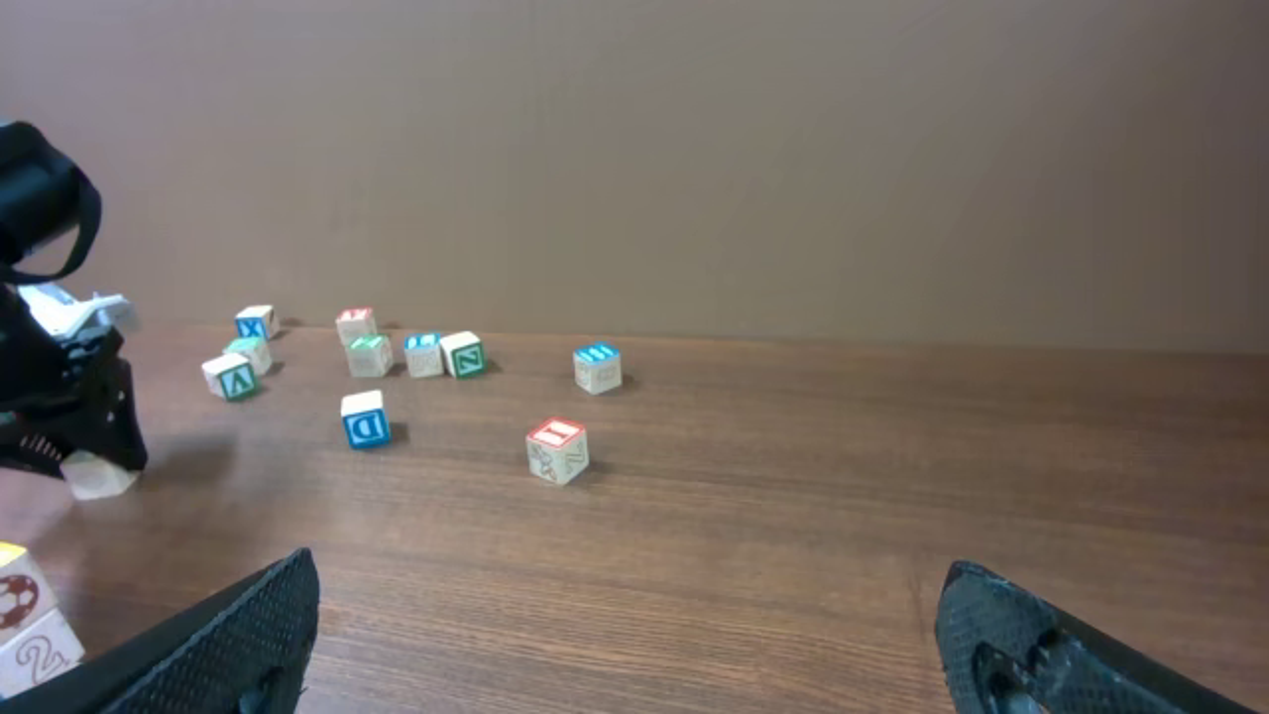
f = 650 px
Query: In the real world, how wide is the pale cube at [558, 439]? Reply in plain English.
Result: The pale cube at [558, 439] is roughly 0.040m across.
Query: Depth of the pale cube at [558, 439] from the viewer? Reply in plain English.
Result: Measured from the camera, the pale cube at [558, 439] is 0.427m away.
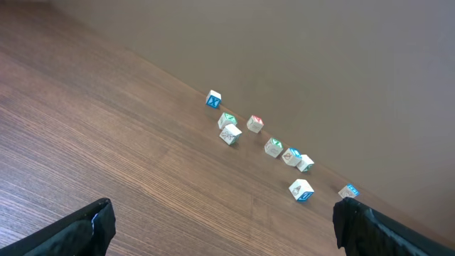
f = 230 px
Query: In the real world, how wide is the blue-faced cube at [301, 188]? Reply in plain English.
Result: The blue-faced cube at [301, 188] is roughly 0.040m across.
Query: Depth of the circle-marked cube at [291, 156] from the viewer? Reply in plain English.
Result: Measured from the camera, the circle-marked cube at [291, 156] is 0.546m away.
